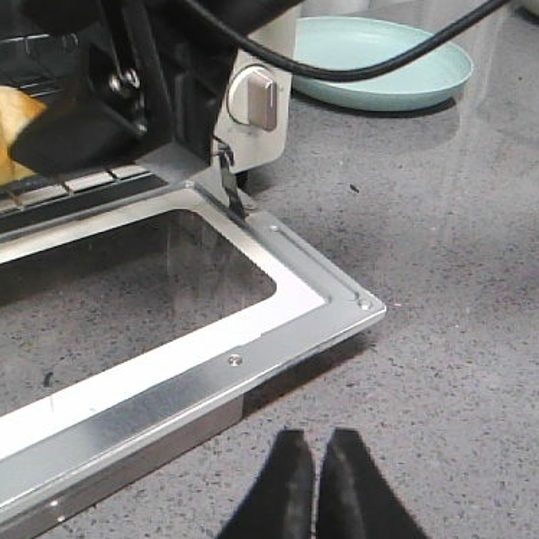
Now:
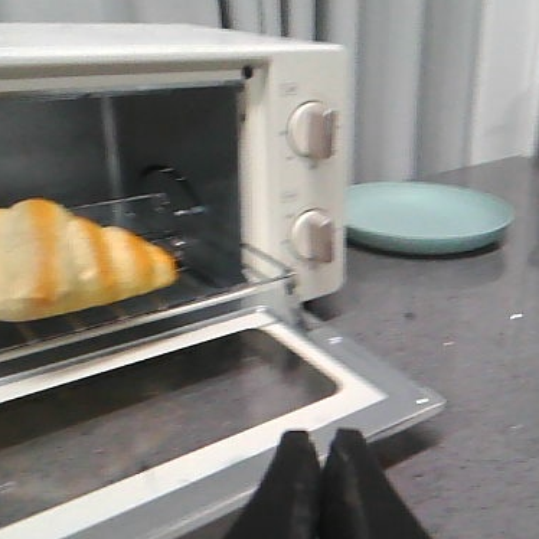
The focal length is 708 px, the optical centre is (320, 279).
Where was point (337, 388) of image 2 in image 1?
[272, 288]
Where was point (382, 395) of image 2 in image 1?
[322, 299]
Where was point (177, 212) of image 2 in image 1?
hidden
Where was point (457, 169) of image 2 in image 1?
[415, 0]
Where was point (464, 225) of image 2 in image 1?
[418, 75]
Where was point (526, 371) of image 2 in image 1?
[471, 259]
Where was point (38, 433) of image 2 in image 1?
out of view
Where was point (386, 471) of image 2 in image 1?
[318, 379]
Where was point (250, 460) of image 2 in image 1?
[167, 382]
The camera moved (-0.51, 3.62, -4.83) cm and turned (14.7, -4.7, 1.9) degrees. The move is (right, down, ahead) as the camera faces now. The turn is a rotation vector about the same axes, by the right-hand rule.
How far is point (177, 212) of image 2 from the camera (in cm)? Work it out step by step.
Match in image 1: hidden, so can't triangulate
Depth by eye ~ 55.0 cm
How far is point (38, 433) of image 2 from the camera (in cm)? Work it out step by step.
Match in image 1: out of view, so can't triangulate
Depth by eye ~ 40.3 cm
